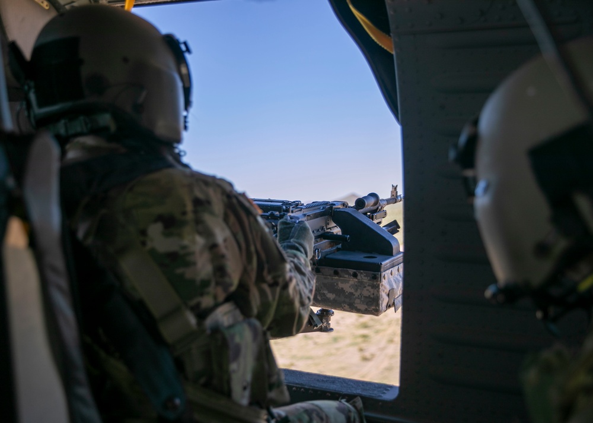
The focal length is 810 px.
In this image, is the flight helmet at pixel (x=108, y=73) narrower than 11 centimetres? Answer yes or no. no
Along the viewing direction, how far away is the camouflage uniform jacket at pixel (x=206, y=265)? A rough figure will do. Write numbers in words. one hundred thirty-nine centimetres
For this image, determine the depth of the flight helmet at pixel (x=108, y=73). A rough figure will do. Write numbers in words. one hundred forty-six centimetres
